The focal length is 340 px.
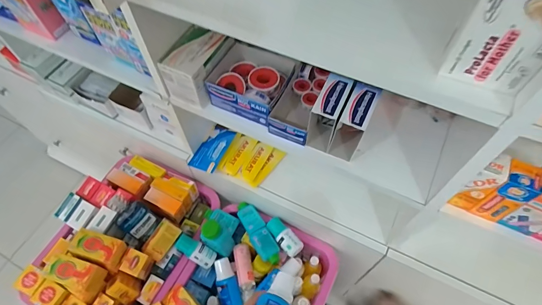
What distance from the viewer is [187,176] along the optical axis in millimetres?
899

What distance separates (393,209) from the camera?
72.9 cm

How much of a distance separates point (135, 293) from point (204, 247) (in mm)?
175

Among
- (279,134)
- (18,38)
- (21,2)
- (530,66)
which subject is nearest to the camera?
(530,66)

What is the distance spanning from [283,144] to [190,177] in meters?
0.27

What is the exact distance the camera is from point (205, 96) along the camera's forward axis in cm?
58.5

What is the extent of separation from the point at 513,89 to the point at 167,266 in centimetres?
71.5

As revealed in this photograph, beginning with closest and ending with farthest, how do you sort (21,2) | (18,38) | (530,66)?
(530,66) < (21,2) < (18,38)

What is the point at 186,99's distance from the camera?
25.73 inches

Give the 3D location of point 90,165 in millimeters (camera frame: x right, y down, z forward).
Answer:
(-775, 54, 1449)

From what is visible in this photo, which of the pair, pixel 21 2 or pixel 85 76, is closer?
pixel 21 2

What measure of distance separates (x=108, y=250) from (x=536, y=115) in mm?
727

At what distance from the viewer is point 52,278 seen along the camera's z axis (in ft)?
2.23

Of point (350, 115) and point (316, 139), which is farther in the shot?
point (316, 139)

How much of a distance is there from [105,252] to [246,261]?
297 millimetres

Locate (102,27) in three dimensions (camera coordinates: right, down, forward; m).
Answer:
(-0.298, -0.219, 0.596)

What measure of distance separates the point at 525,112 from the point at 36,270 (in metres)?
0.88

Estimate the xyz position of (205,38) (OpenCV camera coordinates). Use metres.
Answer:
(-0.112, -0.194, 0.576)

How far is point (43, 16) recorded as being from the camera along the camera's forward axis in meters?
0.67

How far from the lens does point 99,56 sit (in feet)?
2.56

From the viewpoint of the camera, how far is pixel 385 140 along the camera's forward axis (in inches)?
22.84

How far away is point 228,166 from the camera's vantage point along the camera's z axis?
780 mm

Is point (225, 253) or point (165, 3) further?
point (225, 253)
